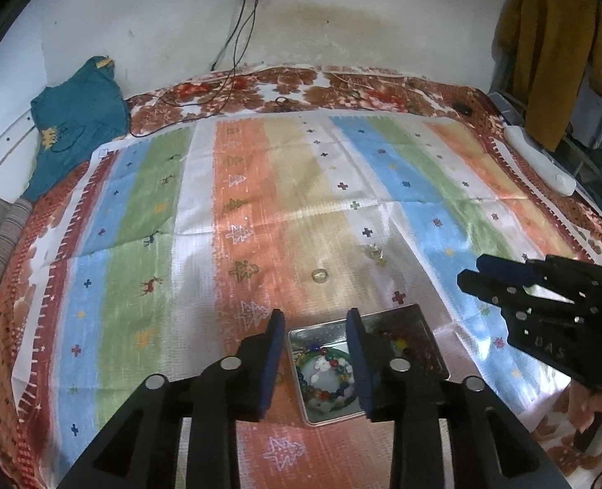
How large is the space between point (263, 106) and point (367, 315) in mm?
699

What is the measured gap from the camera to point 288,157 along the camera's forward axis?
511mm

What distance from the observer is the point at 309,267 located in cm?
34.6

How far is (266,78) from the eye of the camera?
2.555 ft

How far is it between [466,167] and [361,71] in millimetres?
595

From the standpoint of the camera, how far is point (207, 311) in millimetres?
290

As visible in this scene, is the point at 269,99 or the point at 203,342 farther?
the point at 269,99

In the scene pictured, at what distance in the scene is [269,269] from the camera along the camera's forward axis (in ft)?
1.119

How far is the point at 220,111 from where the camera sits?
0.668 m

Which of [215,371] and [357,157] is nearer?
[215,371]

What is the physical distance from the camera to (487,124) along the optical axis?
77.2 centimetres

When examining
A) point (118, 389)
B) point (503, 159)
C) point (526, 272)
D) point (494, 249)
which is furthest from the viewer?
point (503, 159)

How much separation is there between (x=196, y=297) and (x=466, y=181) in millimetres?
621

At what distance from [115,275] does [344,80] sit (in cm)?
92.3

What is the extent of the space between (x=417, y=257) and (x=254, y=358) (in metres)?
0.338

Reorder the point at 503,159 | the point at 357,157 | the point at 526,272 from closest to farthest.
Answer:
the point at 526,272
the point at 357,157
the point at 503,159

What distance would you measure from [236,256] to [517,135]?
114.6 cm

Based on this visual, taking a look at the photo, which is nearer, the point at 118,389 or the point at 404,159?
the point at 118,389

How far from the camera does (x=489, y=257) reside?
0.165m

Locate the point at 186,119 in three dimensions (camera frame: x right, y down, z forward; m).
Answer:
(-0.345, -0.372, 0.639)

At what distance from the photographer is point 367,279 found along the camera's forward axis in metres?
0.335

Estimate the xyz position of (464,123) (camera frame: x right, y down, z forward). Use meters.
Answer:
(0.620, -0.477, 0.753)

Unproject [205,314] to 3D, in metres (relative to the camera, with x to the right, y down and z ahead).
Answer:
(-0.117, 0.084, 0.287)
